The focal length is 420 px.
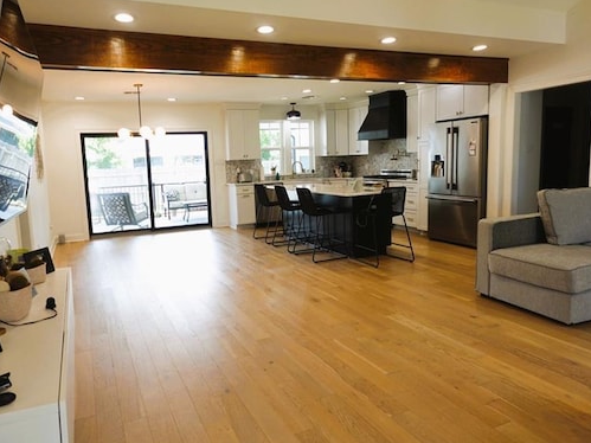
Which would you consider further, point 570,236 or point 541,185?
point 541,185

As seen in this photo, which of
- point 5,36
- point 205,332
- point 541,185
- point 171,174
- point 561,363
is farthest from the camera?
point 171,174

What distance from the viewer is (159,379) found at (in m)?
2.49

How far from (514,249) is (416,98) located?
3.88m

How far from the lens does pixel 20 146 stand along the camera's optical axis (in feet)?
6.29

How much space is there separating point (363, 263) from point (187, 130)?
4530 millimetres

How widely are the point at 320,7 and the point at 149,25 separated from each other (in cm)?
131

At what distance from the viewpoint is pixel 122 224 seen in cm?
772

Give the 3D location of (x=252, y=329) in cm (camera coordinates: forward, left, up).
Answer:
(320, 33, -83)

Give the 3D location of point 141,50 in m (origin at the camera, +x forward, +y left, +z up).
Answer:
(3.26, 1.24, 1.38)

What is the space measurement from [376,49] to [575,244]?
2512 millimetres

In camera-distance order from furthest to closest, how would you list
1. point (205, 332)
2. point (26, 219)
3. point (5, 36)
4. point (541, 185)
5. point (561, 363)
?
point (541, 185)
point (26, 219)
point (205, 332)
point (561, 363)
point (5, 36)

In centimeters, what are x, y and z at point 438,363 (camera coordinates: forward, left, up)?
(269, -88, -87)

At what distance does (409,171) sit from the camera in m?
7.43

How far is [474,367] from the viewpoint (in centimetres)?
263

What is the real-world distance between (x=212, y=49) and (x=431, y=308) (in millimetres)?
2882

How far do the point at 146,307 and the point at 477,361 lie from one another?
2.67m

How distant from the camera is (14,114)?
5.89ft

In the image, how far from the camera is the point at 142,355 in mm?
2790

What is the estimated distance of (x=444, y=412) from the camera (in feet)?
7.16

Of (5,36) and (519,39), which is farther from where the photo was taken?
(519,39)

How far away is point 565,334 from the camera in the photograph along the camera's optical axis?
10.1 ft

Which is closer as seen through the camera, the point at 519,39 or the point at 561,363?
the point at 561,363
